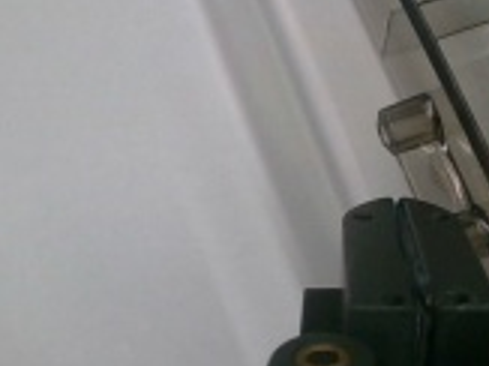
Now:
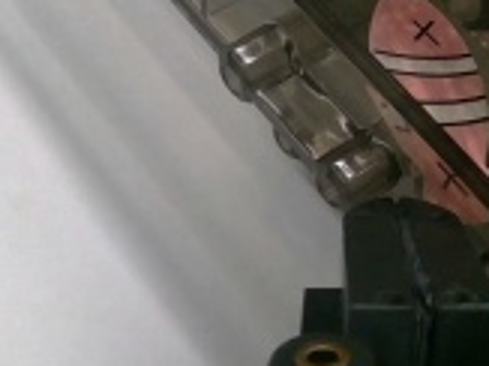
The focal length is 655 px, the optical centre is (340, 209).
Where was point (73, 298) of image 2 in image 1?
hidden
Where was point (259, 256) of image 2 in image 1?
out of view
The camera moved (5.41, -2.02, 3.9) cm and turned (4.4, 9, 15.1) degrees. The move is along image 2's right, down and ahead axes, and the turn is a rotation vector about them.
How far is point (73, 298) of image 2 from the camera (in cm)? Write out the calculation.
In image 1: hidden, so can't triangulate
Estimated depth ≈ 14.0 cm
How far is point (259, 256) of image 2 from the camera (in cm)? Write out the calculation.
In image 1: out of view, so can't triangulate
Estimated depth ≈ 15.0 cm
